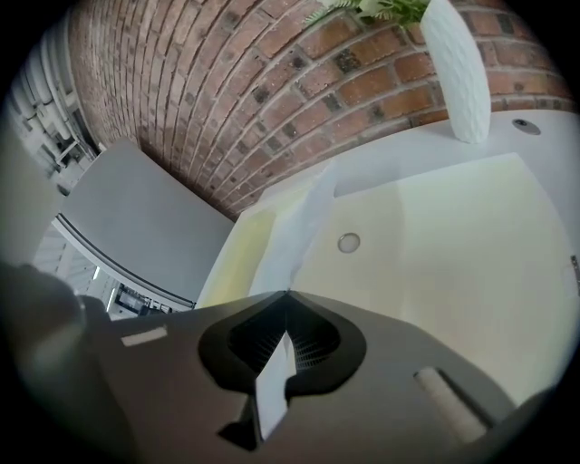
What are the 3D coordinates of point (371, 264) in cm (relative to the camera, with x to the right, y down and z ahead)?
(8.9, 4.0, 13.5)

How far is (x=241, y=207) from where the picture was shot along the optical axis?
2.459 ft

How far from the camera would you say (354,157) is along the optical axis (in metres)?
0.270

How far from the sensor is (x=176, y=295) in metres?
0.508

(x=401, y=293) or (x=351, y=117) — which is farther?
(x=351, y=117)

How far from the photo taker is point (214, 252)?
0.690m

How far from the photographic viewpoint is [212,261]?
26.57 inches

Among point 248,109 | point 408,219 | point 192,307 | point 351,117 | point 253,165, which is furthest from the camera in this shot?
point 192,307

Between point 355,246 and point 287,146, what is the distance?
330 millimetres

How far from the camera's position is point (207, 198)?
31.03 inches

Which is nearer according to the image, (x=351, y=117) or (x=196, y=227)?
(x=351, y=117)

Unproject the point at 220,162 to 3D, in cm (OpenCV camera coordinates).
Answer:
(-27.5, -26.0, 48.3)

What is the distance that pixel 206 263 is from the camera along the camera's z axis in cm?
64.8

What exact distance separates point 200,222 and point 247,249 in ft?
1.767

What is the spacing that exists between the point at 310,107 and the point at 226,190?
1.819 ft

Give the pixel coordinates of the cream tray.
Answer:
(435,246)

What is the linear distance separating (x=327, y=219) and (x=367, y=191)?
0.075 metres

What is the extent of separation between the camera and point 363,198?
0.605ft
